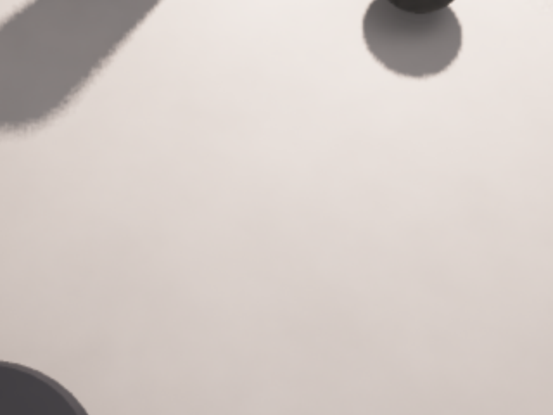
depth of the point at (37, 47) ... 23.3 inches.
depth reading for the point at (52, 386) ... 13.6 inches.
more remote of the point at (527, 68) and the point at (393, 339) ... The point at (527, 68).
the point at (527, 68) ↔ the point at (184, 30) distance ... 7.9 inches.
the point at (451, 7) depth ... 25.3 inches.
